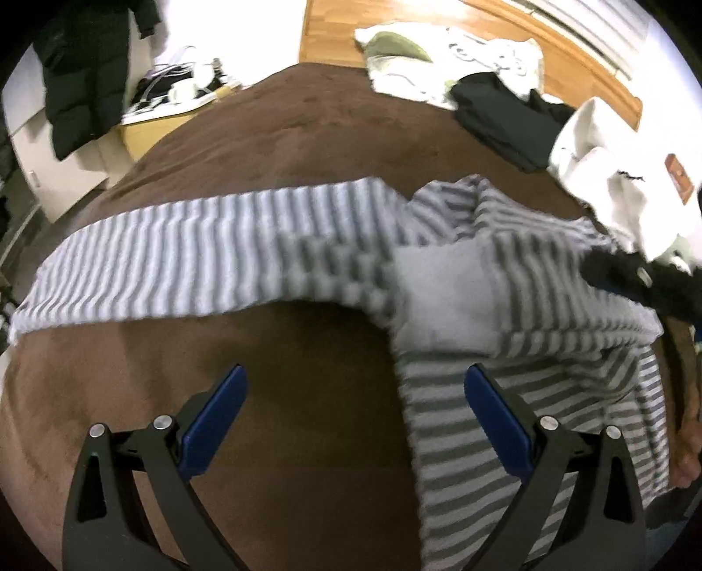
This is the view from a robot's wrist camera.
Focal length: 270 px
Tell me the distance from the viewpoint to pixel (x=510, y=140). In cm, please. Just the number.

43.7

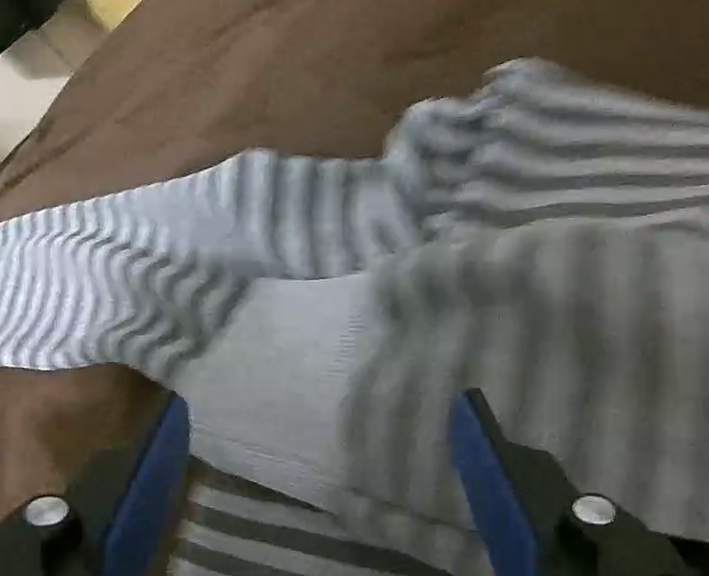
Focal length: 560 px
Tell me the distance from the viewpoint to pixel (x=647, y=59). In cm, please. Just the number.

27.2

